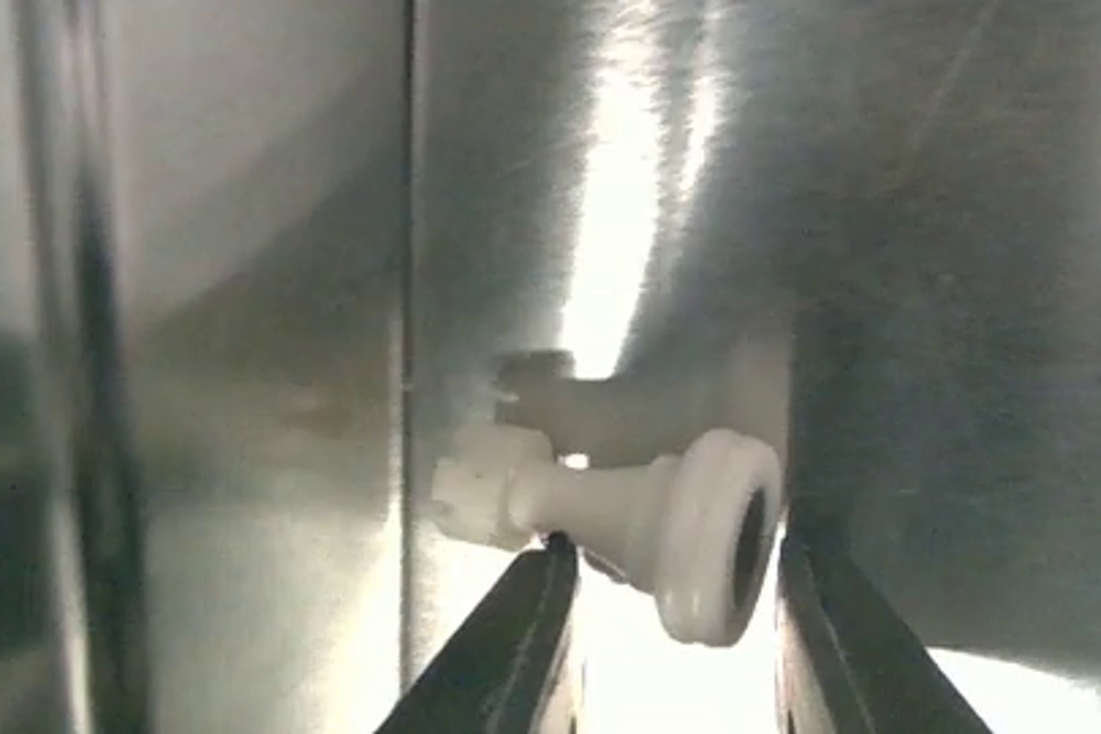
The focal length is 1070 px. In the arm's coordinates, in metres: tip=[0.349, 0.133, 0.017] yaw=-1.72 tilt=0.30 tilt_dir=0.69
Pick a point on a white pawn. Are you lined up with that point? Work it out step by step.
White pawn: at (680, 526)
Where the gripper would land: (680, 601)
Error right in the picture ~ 0.001 m
Error up in the picture ~ 0.010 m
Picture right, in the arm's axes = (cos(yaw), sin(yaw)) = (cos(-1.72), sin(-1.72)) = (-0.149, -0.989)
Picture up, in the arm's axes = (-sin(yaw), cos(yaw)) = (0.989, -0.149)
Move = error right * picture right + error up * picture up = 0.001 * (-0.149, -0.989) + 0.010 * (0.989, -0.149) = (0.010, -0.002) m
Goal = tip + move = (0.349, 0.133) + (0.010, -0.002) = (0.359, 0.131) m
Distance to move = sqrt(0.010**2 + (-0.002)**2) = 0.010 m
Lined up (within 0.02 m)? 0.010 < 0.02, so yes
